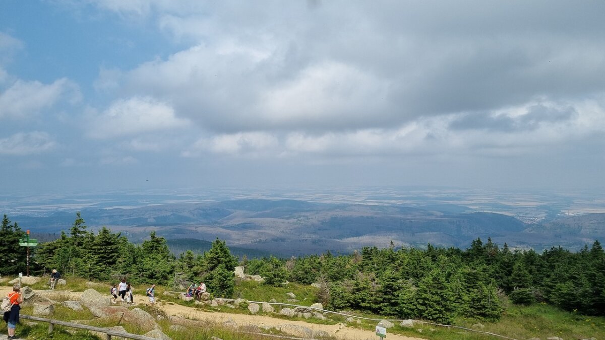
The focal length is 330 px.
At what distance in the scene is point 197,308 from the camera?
2542 cm

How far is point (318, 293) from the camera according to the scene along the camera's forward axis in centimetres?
3500

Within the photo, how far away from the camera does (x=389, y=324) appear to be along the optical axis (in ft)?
86.6

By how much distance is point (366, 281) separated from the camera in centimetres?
3297

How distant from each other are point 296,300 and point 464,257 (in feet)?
118

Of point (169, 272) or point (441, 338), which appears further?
point (169, 272)

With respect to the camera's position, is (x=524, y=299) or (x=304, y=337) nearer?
(x=304, y=337)

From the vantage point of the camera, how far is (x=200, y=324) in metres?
17.7

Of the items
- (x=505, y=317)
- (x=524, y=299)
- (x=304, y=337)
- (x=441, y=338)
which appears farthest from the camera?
(x=524, y=299)

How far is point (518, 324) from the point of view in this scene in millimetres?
30766

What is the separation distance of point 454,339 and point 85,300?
989 inches

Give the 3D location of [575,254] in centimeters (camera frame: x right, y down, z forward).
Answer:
(4959, 1529, 5944)

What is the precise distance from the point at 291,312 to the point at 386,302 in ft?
32.3

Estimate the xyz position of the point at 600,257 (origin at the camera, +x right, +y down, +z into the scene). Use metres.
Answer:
(46.91, 13.74, 51.56)

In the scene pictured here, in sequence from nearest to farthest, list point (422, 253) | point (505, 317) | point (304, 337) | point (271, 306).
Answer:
point (304, 337), point (271, 306), point (505, 317), point (422, 253)

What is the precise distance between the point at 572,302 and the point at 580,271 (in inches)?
243

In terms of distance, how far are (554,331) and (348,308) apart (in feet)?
58.8

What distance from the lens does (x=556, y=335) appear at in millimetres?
27281

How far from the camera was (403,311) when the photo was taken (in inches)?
1164

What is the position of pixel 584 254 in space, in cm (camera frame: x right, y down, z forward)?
(4795, 1434, 5572)

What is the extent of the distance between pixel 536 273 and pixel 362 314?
3360 centimetres

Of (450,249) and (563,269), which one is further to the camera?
(450,249)

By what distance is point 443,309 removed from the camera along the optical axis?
28.6m
